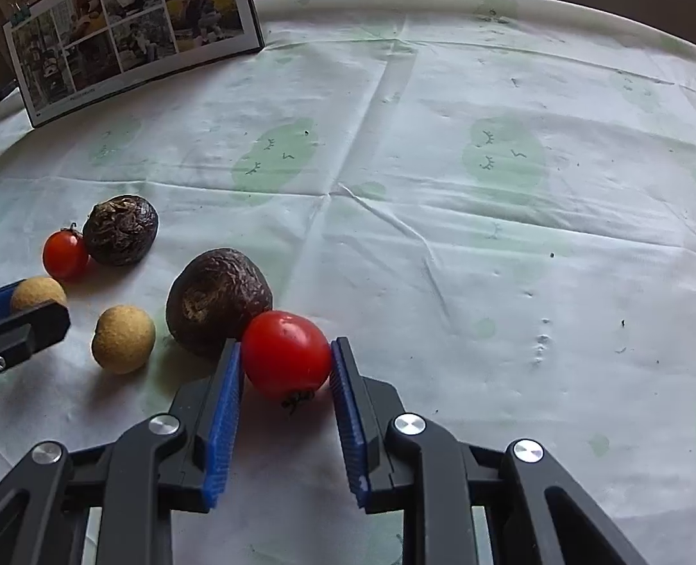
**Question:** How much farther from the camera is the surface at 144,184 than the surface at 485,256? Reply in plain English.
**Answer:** The camera's distance to the surface at 144,184 is greater than its distance to the surface at 485,256 by 6 cm.

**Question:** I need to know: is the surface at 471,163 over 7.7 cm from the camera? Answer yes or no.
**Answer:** yes

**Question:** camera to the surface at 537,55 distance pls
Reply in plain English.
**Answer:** The range from the camera to the surface at 537,55 is 24 cm.

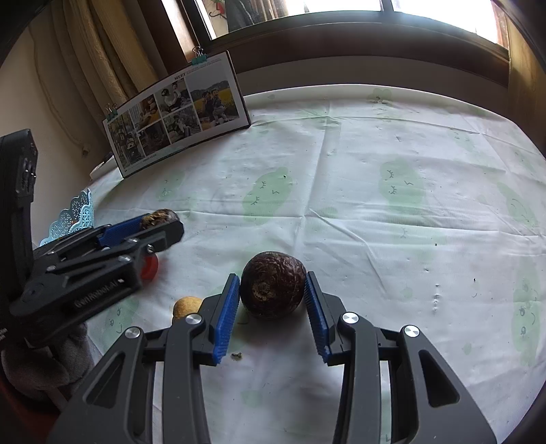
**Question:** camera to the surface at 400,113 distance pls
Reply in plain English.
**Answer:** The range from the camera to the surface at 400,113 is 24 cm.

